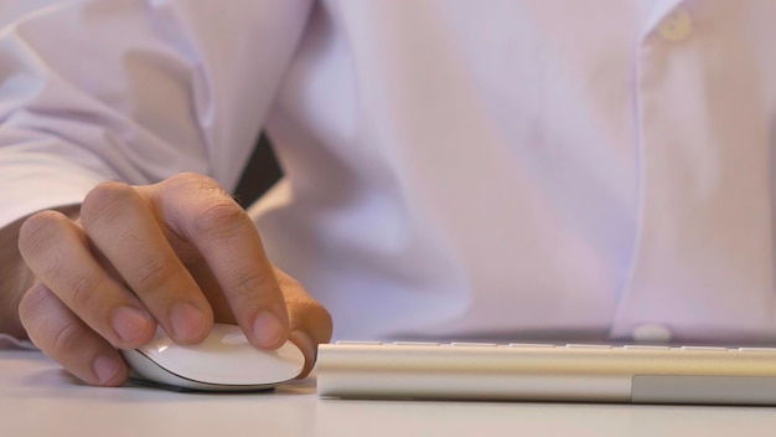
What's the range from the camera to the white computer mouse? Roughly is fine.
541 mm
